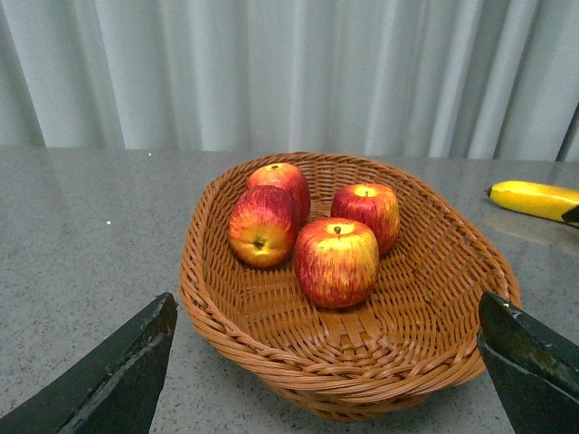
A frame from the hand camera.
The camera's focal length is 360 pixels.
How far do I need to slide sideways to line up with the apple basket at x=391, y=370, in centimetres? Use a full sentence. The TCP must translate sideways to align with the apple basket, by 4.2cm right.
How far forward must the end effector still travel before its fingertips draw even with the apple basket, in centimetres? Use a full sentence. The apple basket lies ahead of the gripper tips, along the gripper axis, by 4.1cm.
Teleop check: in the wrist view, should I jog up or down to line up with the apple basket, and how far, in centimetres? Use a full sentence. In the wrist view, the vertical jog that puts the tool tip in line with the apple basket is 8.4cm down.
